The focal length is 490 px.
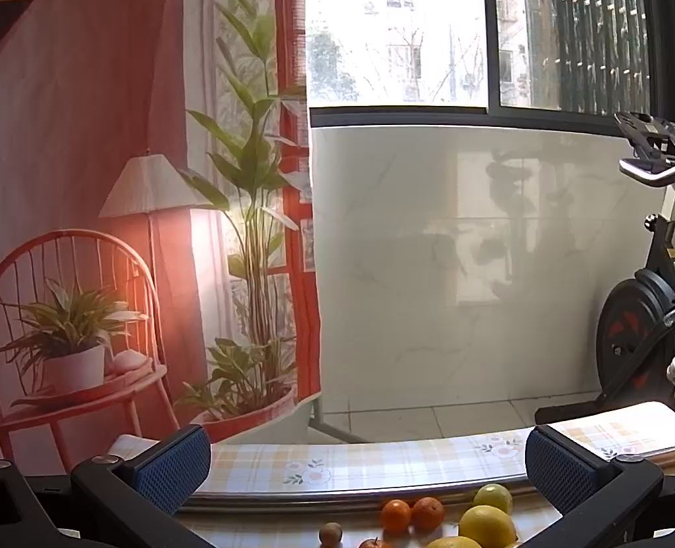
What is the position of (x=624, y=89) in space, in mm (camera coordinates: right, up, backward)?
(1152, 783, -1671)

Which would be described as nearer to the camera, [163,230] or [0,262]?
[0,262]

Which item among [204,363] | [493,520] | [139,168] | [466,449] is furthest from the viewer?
[204,363]

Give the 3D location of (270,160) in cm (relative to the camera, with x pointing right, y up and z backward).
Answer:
(-17.5, 29.3, -124.4)

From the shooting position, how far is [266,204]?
49.47 inches

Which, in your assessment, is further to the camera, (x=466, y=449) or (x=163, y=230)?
(x=163, y=230)

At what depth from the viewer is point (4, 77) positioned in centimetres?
73.0

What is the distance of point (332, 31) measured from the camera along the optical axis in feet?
5.13

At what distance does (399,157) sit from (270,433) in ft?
3.06

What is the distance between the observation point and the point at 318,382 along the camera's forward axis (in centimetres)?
148.4

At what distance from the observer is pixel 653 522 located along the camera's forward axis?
74mm

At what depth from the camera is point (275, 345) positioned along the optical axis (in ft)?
4.36

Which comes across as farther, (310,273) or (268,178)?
(310,273)

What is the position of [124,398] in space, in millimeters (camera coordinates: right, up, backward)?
(-483, -270, -1009)

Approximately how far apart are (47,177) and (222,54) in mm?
507

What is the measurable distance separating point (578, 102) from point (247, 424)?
1.63m

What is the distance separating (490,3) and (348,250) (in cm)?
104.1

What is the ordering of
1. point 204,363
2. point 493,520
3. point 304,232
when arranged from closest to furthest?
point 493,520, point 204,363, point 304,232

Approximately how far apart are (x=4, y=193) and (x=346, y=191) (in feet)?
3.37

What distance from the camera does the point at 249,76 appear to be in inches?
45.47

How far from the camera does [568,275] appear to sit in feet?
5.37

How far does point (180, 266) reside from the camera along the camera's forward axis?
43.08 inches

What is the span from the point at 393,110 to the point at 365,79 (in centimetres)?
15.0
